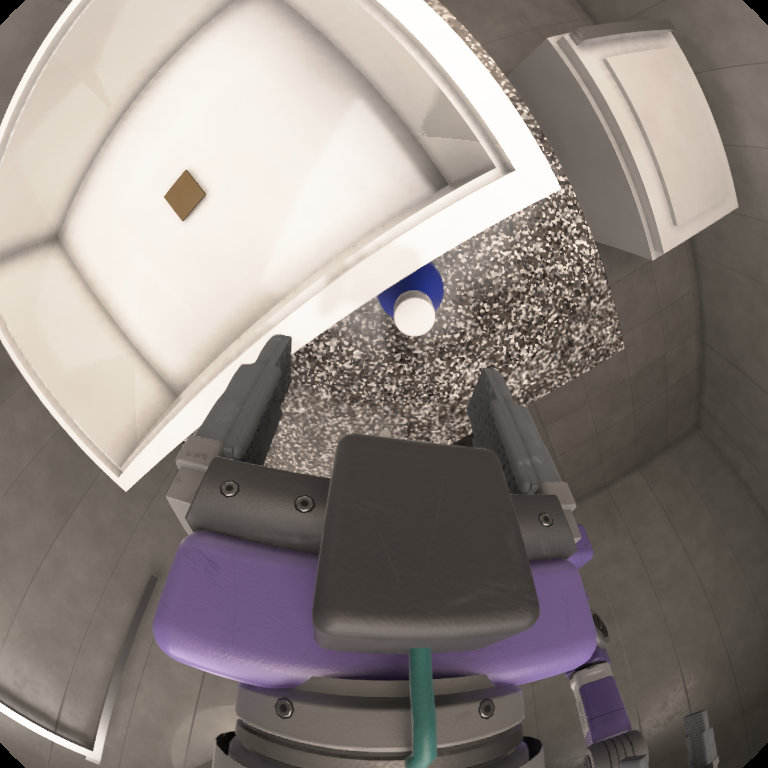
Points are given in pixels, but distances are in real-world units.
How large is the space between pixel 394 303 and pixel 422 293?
3.2 cm

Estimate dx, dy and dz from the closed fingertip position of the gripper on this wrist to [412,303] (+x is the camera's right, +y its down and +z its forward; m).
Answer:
(0.021, -0.055, 0.073)

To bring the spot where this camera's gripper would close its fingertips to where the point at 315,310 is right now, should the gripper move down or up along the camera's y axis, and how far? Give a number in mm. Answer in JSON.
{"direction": "up", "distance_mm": 42}

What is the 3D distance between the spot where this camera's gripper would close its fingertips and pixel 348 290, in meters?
0.063

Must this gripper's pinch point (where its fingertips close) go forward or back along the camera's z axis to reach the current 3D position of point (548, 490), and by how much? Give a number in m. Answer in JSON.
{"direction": "back", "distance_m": 0.068}

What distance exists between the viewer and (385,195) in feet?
1.030

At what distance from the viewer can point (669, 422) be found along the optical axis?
5.234 ft

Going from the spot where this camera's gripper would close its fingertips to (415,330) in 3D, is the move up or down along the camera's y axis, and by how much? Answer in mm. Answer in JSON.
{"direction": "up", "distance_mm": 37}

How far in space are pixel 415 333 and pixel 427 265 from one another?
0.276ft

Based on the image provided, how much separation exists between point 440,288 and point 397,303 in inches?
2.80

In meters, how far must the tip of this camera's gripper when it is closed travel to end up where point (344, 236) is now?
0.252

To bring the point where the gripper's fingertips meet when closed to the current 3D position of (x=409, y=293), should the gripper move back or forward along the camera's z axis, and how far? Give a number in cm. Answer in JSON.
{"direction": "forward", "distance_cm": 8.1}

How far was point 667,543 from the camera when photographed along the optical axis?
4.200 ft

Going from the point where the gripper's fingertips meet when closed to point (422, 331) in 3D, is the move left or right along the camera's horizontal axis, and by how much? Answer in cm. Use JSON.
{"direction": "right", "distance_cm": 2.9}

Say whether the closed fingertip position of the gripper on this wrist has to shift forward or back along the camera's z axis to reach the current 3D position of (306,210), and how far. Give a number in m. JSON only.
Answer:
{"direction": "forward", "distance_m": 0.166}

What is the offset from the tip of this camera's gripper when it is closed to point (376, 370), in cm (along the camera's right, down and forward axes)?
(-1.2, -1.5, 31.1)

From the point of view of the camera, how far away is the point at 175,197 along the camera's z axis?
0.299 m

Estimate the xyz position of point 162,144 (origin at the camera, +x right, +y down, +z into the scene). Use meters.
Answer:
(-0.294, -0.318, 0.260)

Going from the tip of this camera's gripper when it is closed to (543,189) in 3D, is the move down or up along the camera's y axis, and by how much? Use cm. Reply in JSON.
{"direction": "up", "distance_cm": 10.9}

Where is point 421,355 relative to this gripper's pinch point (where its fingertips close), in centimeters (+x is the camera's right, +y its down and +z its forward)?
(5.4, -3.6, 29.5)
